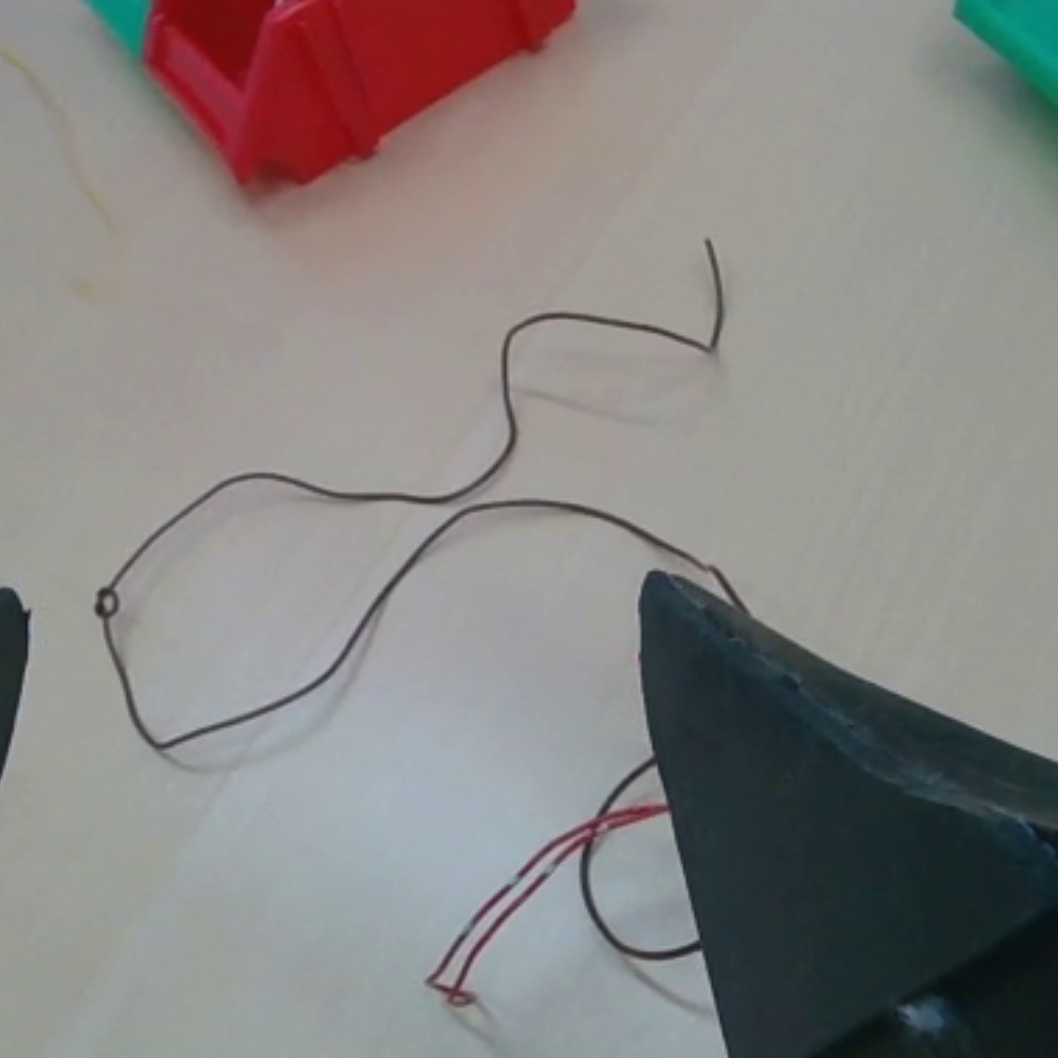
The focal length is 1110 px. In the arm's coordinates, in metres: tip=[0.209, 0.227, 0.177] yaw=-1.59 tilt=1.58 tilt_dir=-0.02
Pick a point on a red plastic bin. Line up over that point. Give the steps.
Red plastic bin: pixel (295, 88)
Where the gripper would land: (559, 959)
Gap right in the picture ≈ -0.054 m
Gap up in the picture ≈ 0.314 m
Picture right, in the arm's axes = (cos(yaw), sin(yaw)) = (cos(-1.59), sin(-1.59)) = (-0.019, -1.000)
Picture up, in the arm's axes = (-sin(yaw), cos(yaw)) = (1.000, -0.019)
Move = gap right * picture right + gap up * picture up = -0.054 * (-0.019, -1.000) + 0.314 * (1.000, -0.019) = (0.315, 0.048) m
Goal = tip + move = (0.209, 0.227) + (0.315, 0.048) = (0.524, 0.275) m
Length of the move = sqrt(0.315^2 + 0.048^2) = 0.319 m
Lined up to begin with (within 0.02 m)? 0.319 >= 0.02, so no
